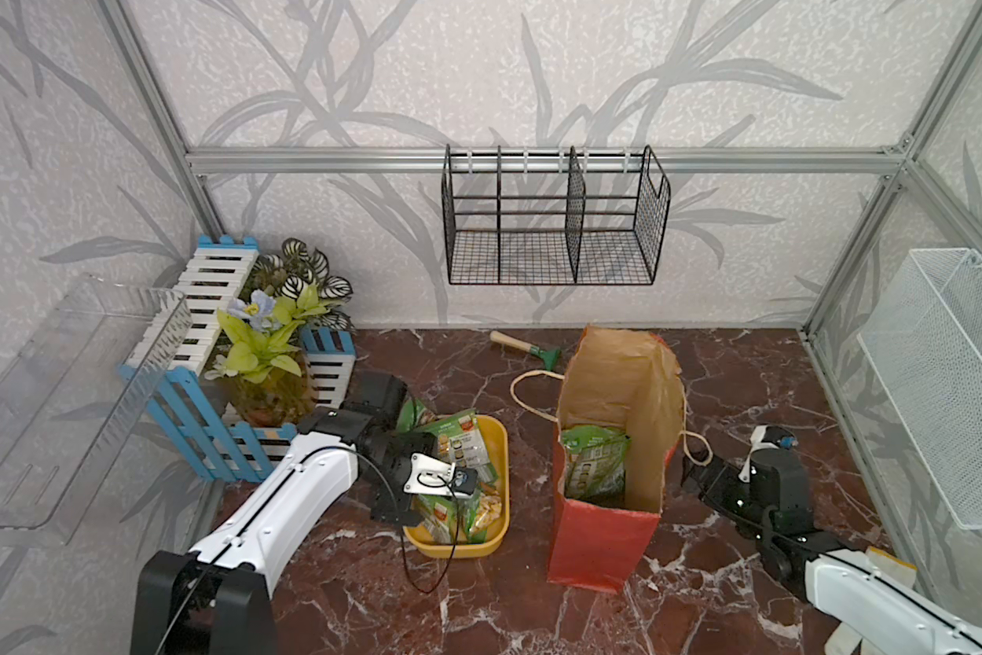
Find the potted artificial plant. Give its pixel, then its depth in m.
(266, 358), 0.851 m
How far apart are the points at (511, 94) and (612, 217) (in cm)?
29.4
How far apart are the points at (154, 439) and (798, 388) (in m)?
1.15
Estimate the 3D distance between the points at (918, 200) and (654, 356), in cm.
49.2
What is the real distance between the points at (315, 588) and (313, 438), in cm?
40.6
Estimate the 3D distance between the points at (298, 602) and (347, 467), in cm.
40.5
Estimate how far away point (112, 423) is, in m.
0.64
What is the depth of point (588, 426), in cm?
104.1
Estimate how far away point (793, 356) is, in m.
1.19
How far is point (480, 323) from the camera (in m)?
1.26
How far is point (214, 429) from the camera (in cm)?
88.8
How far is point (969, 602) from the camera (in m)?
0.86
